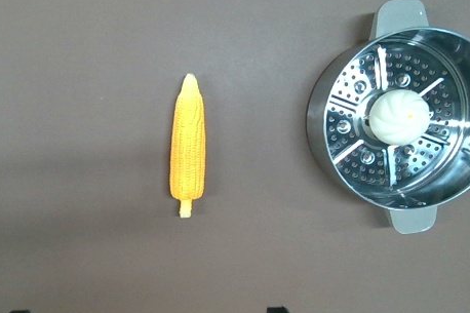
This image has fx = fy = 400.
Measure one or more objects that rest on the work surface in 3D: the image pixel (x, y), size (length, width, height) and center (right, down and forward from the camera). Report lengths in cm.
1. yellow corn cob: [187, 174]; [20.0, 4.9, 3.8]; [-7.0, -1.4, 57.5] cm

